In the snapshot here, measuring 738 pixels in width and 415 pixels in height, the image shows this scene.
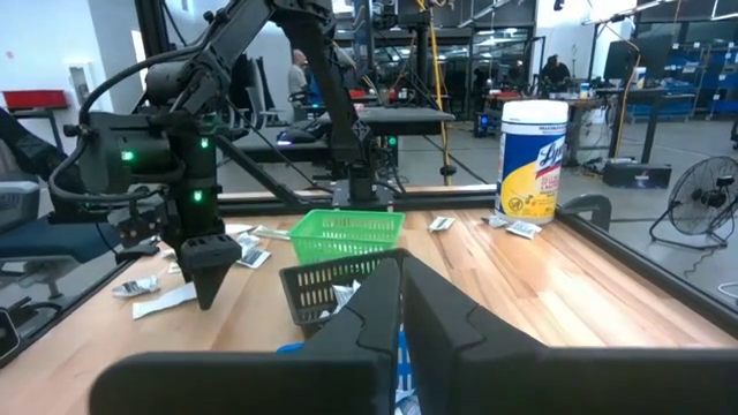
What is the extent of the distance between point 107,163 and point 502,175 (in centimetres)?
58.8

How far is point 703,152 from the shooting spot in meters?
3.489

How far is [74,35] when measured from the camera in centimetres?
362.3

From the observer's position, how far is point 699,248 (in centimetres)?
201.3

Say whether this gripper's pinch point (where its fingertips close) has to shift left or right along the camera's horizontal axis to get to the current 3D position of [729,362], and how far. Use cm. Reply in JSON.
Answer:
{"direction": "right", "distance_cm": 2.4}

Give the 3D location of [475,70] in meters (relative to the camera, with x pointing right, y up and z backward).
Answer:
(1.287, 1.646, -4.434)

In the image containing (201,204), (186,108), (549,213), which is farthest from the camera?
(549,213)

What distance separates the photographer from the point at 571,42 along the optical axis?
13.783ft

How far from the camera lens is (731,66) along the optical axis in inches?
163.44

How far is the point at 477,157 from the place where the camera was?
3477 mm

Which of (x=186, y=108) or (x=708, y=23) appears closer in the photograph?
(x=186, y=108)

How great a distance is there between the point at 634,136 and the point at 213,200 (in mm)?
4919

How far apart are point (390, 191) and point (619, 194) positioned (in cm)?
298.4

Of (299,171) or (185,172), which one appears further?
(299,171)

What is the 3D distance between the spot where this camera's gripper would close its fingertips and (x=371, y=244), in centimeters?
39.1

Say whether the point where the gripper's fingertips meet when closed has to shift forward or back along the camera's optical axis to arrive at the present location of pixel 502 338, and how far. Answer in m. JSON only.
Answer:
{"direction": "back", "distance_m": 0.047}

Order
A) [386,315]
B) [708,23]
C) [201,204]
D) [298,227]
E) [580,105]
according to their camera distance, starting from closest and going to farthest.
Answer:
[386,315] → [201,204] → [298,227] → [580,105] → [708,23]

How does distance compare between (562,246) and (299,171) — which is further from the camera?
(299,171)

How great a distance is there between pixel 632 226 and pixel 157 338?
2.735m

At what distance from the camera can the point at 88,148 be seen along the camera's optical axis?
0.347 meters

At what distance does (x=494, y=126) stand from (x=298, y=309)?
4.383 meters

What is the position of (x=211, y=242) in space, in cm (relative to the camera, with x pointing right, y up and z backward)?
(-16.4, -3.5, -39.1)

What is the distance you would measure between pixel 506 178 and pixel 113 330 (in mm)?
616

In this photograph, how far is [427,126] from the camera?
122.9cm

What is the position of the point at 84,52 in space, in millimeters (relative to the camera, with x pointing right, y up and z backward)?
(-2830, 1567, -3695)

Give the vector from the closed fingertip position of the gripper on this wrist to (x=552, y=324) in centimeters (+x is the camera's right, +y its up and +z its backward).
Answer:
(18.6, -10.4, -28.5)

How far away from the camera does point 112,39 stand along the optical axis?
3845 mm
